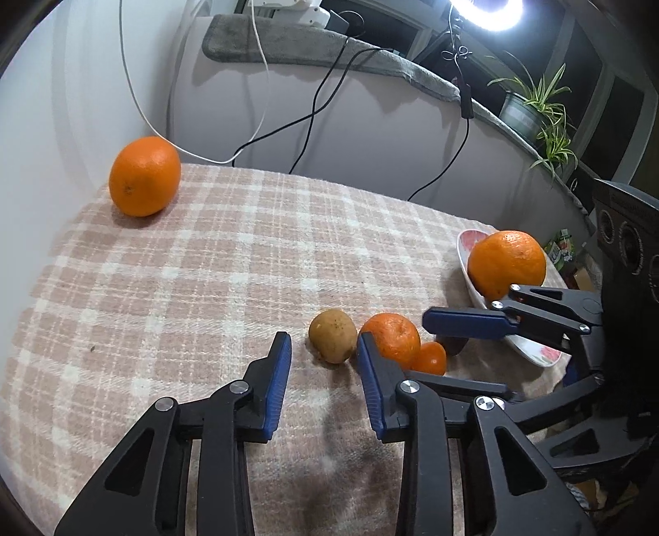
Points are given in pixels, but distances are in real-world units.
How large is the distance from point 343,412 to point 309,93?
1.373 feet

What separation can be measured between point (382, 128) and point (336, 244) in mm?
306

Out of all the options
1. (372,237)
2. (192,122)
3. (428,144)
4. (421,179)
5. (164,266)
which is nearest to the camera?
(164,266)

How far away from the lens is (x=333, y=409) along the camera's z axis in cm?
12.3

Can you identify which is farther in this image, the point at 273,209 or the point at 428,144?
the point at 428,144

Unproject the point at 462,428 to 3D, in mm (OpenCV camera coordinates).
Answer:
(45, 50, 63)

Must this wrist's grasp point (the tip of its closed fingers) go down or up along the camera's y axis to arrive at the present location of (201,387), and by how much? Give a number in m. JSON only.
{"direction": "down", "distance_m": 0.022}

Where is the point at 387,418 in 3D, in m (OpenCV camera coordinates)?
(0.020, 0.045, 0.069)

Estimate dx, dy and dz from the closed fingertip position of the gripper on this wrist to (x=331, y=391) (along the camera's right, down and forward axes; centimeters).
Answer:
(0.4, 3.0, 0.0)

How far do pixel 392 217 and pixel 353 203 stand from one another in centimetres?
5.0

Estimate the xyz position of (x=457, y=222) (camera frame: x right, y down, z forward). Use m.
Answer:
(0.205, -0.080, 0.347)

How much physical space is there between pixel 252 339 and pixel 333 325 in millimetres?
46

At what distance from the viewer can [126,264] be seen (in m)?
0.137

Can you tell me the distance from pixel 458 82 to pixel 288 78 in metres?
0.308

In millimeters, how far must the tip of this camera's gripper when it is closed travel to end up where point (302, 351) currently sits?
20

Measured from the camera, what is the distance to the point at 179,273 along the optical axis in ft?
0.487

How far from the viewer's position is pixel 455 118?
373 mm

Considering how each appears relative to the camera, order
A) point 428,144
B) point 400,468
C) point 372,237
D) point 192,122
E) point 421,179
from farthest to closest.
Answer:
point 421,179, point 428,144, point 192,122, point 372,237, point 400,468

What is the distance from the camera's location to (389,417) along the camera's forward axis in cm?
6.9

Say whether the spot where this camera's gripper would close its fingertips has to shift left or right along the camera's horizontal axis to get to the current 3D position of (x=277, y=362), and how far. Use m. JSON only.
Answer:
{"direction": "left", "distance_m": 0.018}

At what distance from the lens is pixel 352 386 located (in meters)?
0.136

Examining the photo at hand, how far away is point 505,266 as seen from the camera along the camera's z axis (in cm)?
15.5

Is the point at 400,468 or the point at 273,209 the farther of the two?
the point at 273,209

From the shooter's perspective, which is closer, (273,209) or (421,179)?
(273,209)

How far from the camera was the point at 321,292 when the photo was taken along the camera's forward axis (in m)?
0.176

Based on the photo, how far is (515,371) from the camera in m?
0.177

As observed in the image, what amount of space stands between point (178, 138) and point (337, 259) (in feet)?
1.222
